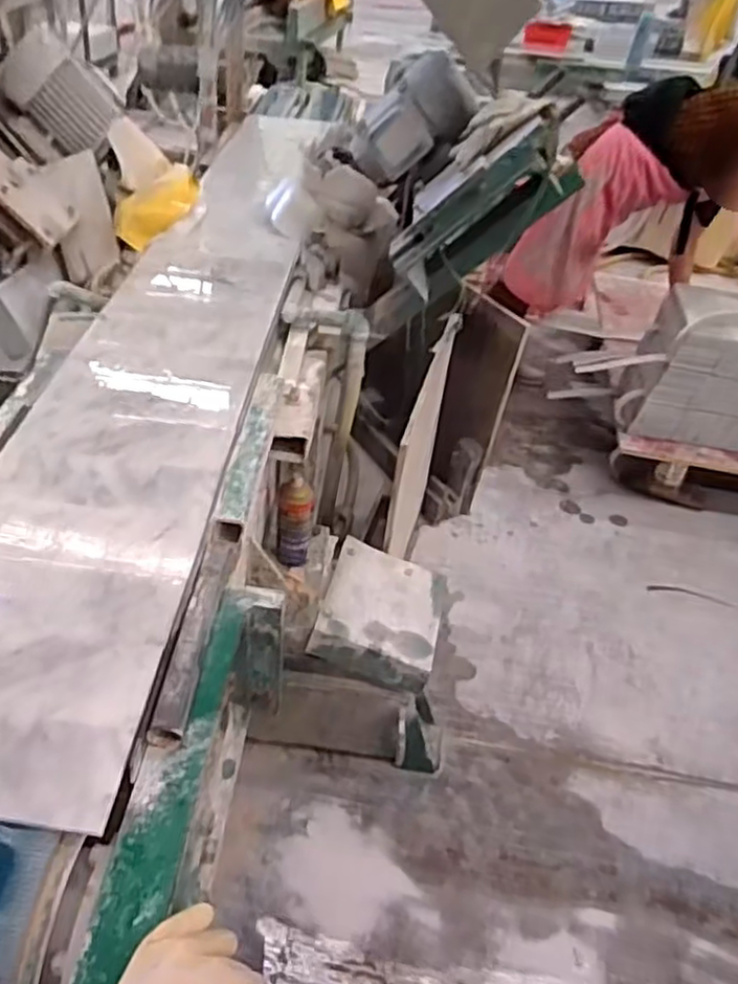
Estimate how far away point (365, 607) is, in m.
1.316
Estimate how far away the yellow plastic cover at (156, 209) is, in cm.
150.7
